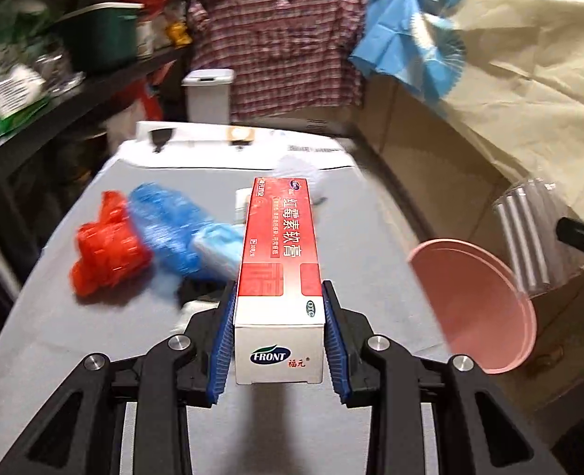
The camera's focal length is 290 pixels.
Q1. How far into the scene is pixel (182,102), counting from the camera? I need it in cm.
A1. 111.1 cm

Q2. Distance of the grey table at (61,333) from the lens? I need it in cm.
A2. 20.6 cm

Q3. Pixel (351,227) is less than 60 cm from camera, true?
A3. yes

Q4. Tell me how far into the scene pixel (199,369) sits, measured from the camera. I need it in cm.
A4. 7.1 cm

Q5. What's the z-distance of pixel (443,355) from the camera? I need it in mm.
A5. 232 mm

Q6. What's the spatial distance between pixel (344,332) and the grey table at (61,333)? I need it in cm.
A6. 27.9 cm

